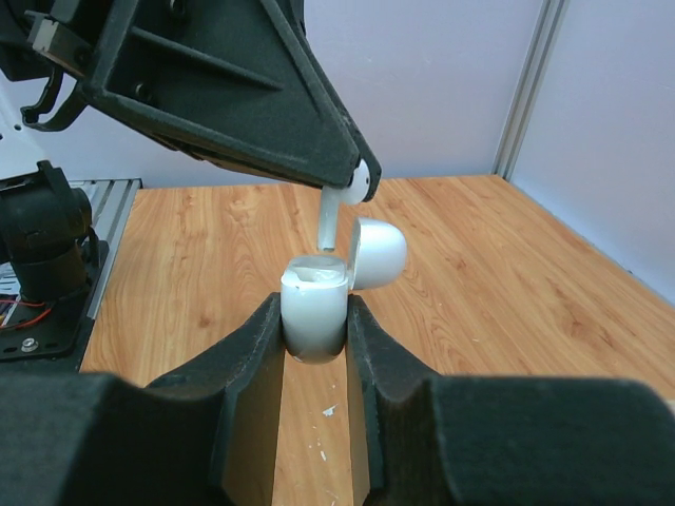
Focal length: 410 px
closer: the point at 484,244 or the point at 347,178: the point at 347,178
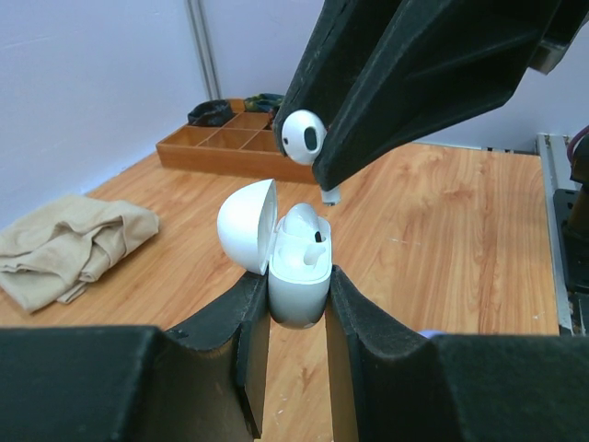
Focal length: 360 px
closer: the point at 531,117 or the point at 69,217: the point at 69,217
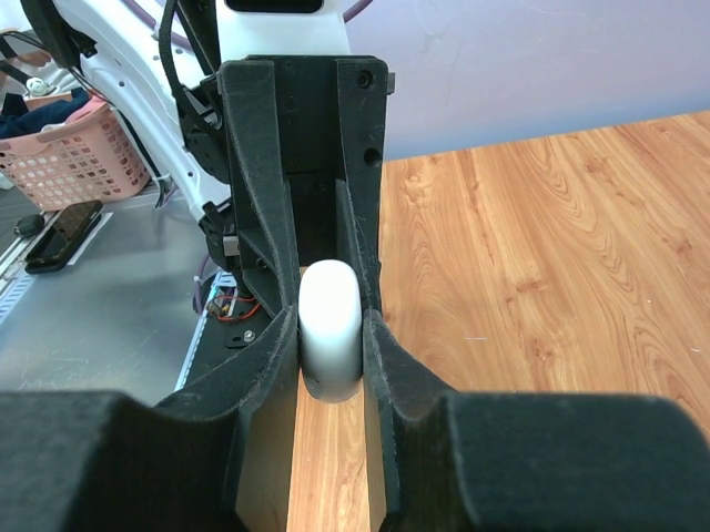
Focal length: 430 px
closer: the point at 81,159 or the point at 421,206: the point at 421,206
